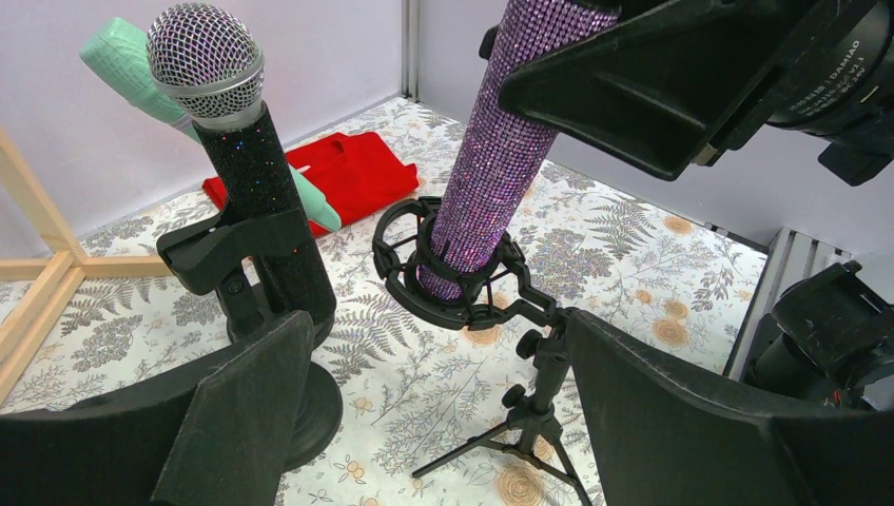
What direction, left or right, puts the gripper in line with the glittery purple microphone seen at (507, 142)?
Right
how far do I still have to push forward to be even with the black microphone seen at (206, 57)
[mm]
~116 millimeters
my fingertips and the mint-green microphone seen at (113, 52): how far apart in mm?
~284 millimeters
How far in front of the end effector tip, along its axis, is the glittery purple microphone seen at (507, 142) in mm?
~79 millimeters
